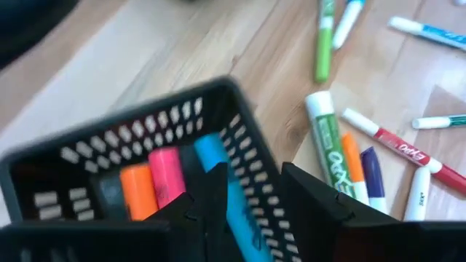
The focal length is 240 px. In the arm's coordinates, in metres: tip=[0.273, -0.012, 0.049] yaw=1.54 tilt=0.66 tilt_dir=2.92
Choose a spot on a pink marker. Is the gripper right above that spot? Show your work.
Pink marker: at (164, 159)
Where the gripper would land: (243, 181)
Offset right in the image ≈ -0.047 m
Offset up in the image ≈ 0.014 m
Image right, in the arm's axes = (cos(yaw), sin(yaw)) = (cos(1.54), sin(1.54)) = (0.031, 1.000)
Image up, in the arm's axes = (-sin(yaw), cos(yaw)) = (-1.000, 0.031)
Move = offset right × image right + offset up × image up = -0.047 × (0.031, 1.000) + 0.014 × (-1.000, 0.031) = (-0.015, -0.047) m
New position = tip + move = (0.273, -0.012) + (-0.015, -0.047) = (0.258, -0.059) m
Length of the move = √((-0.015)² + (-0.047)²) = 0.049 m
Lined up (within 0.02 m)? 0.049 ≥ 0.02, so no
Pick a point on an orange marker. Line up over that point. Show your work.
Orange marker: at (135, 177)
Where the gripper would land: (243, 181)
Offset right in the image ≈ -0.064 m
Offset up in the image ≈ 0.002 m
Image right, in the arm's axes = (cos(yaw), sin(yaw)) = (cos(1.54), sin(1.54)) = (0.031, 1.000)
Image up, in the arm's axes = (-sin(yaw), cos(yaw)) = (-1.000, 0.031)
Move = offset right × image right + offset up × image up = -0.064 × (0.031, 1.000) + 0.002 × (-1.000, 0.031) = (-0.004, -0.064) m
New position = tip + move = (0.273, -0.012) + (-0.004, -0.064) = (0.269, -0.076) m
Length of the move = √((-0.004)² + (-0.064)²) = 0.064 m
Already lined up (within 0.02 m)? 0.064 ≥ 0.02, so no
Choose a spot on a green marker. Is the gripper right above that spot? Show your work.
Green marker: at (325, 22)
Where the gripper would land: (243, 181)
Offset right in the image ≈ 0.075 m
Offset up in the image ≈ 0.135 m
Image right, in the arm's axes = (cos(yaw), sin(yaw)) = (cos(1.54), sin(1.54)) = (0.031, 1.000)
Image up, in the arm's axes = (-sin(yaw), cos(yaw)) = (-1.000, 0.031)
Move = offset right × image right + offset up × image up = 0.075 × (0.031, 1.000) + 0.135 × (-1.000, 0.031) = (-0.133, 0.079) m
New position = tip + move = (0.273, -0.012) + (-0.133, 0.079) = (0.140, 0.067) m
Length of the move = √((-0.133)² + 0.079²) = 0.155 m
Lined up (within 0.02 m)? 0.155 ≥ 0.02, so no
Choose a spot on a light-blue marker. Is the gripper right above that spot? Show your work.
Light-blue marker: at (437, 35)
Where the gripper would land: (243, 181)
Offset right in the image ≈ 0.190 m
Offset up in the image ≈ 0.139 m
Image right, in the arm's axes = (cos(yaw), sin(yaw)) = (cos(1.54), sin(1.54)) = (0.031, 1.000)
Image up, in the arm's axes = (-sin(yaw), cos(yaw)) = (-1.000, 0.031)
Move = offset right × image right + offset up × image up = 0.190 × (0.031, 1.000) + 0.139 × (-1.000, 0.031) = (-0.133, 0.194) m
New position = tip + move = (0.273, -0.012) + (-0.133, 0.194) = (0.140, 0.182) m
Length of the move = √((-0.133)² + 0.194²) = 0.235 m
Lined up (within 0.02 m)? 0.235 ≥ 0.02, so no
